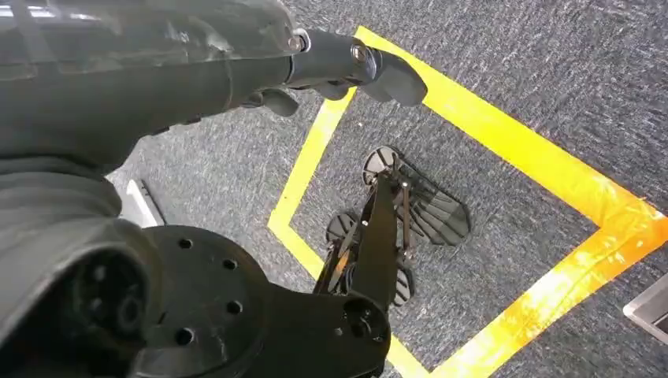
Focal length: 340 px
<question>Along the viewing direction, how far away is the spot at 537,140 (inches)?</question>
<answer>About 18.3 inches.</answer>
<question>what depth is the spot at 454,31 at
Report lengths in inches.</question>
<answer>About 19.9 inches.</answer>
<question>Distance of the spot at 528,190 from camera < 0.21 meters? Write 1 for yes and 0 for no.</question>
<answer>0</answer>
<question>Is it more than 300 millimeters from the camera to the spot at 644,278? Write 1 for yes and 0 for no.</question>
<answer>1</answer>
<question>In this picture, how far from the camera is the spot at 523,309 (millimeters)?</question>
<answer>About 508 millimeters.</answer>
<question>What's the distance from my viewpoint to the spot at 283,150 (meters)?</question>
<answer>About 0.742 meters.</answer>
